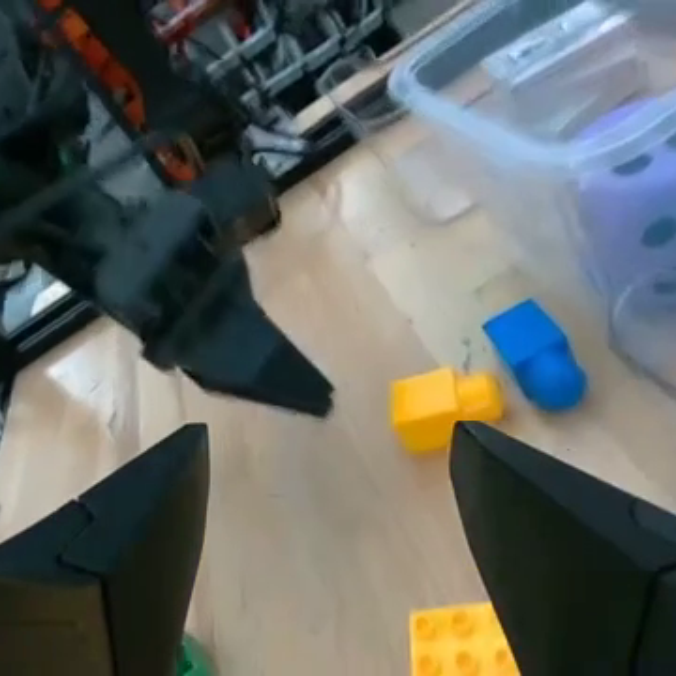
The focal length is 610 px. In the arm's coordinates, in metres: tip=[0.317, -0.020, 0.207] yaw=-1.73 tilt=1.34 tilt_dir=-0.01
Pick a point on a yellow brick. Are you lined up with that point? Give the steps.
Yellow brick: pixel (457, 635)
Spot straight below the gripper: below the picture
Offset right in the picture: about -0.034 m
Offset up in the picture: about 0.054 m
Picture right, in the arm's axes = (cos(yaw), sin(yaw)) = (cos(-1.73), sin(-1.73)) = (-0.159, -0.987)
Picture up, in the arm's axes = (-sin(yaw), cos(yaw)) = (0.987, -0.159)
Move = offset right * picture right + offset up * picture up = -0.034 * (-0.159, -0.987) + 0.054 * (0.987, -0.159) = (0.059, 0.025) m
Goal = tip + move = (0.317, -0.020) + (0.059, 0.025) = (0.376, 0.005) m
Length of the move = sqrt(0.059^2 + 0.025^2) = 0.064 m
Lined up (within 0.02 m)? 0.064 >= 0.02, so no
